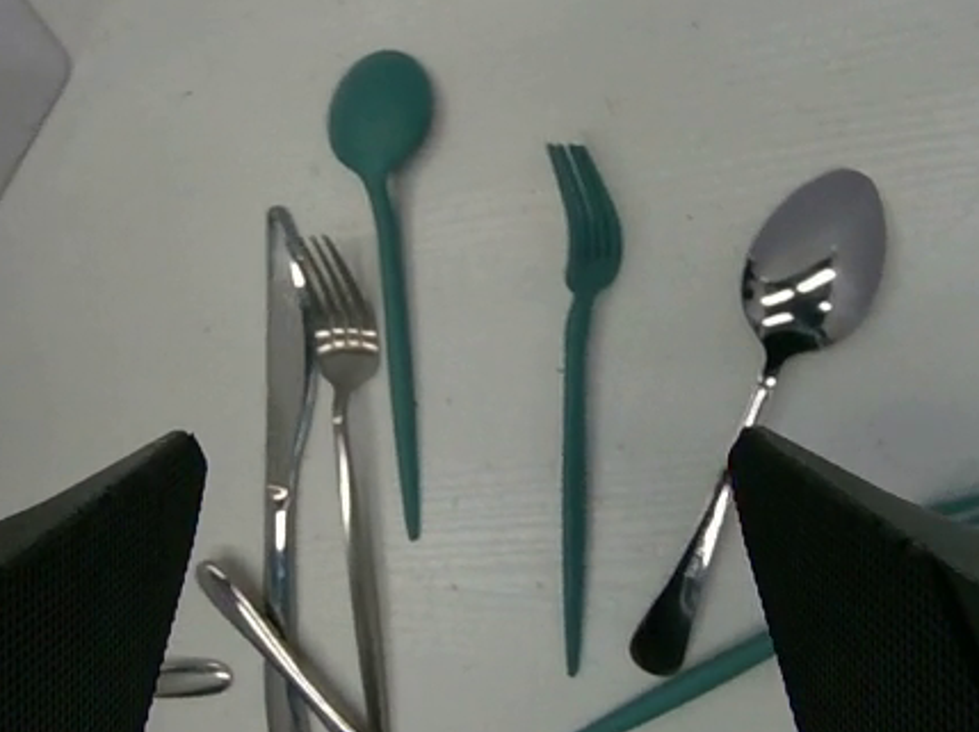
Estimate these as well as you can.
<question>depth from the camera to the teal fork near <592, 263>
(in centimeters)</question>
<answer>Close to 28.4 cm.</answer>
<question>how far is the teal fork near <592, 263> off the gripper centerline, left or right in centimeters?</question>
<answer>About 3.7 cm to the right, I think.</answer>
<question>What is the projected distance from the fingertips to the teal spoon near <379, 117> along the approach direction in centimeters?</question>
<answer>17.6 cm along the approach axis.</answer>
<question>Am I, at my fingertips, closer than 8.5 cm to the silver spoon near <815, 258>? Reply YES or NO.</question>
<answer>NO.</answer>
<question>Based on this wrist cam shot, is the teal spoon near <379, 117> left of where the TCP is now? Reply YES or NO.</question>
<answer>YES.</answer>
